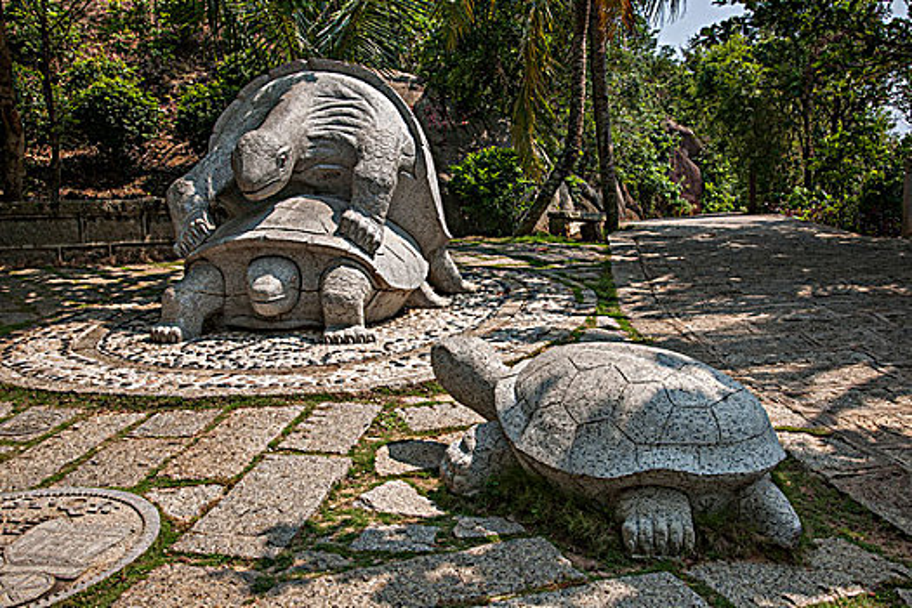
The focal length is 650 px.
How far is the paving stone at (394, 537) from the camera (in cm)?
262.1
